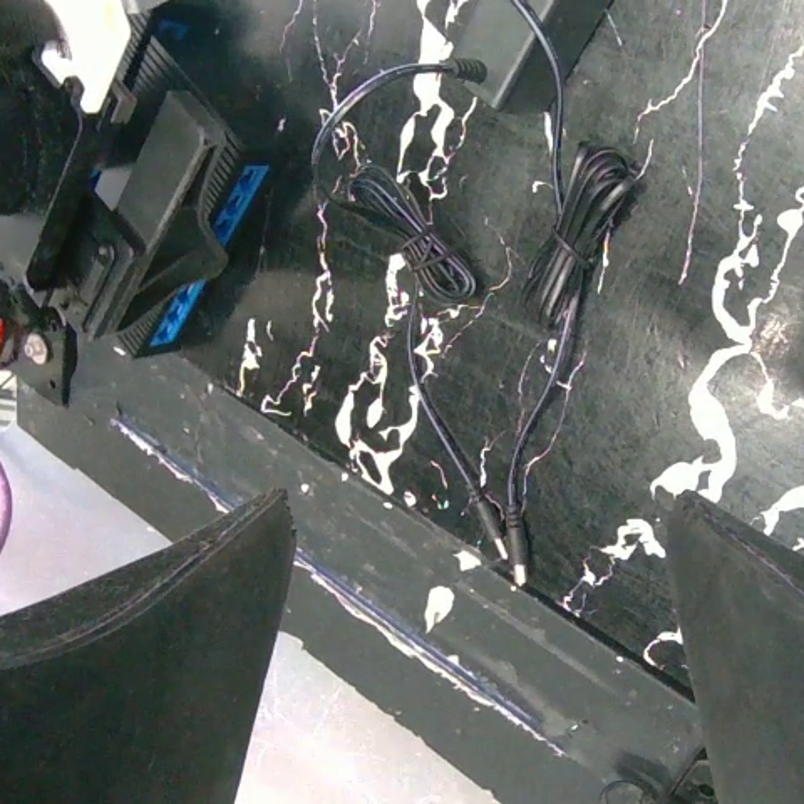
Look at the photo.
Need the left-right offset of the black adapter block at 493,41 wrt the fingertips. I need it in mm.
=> 12 right
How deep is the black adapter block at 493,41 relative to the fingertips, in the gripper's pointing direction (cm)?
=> 14.4
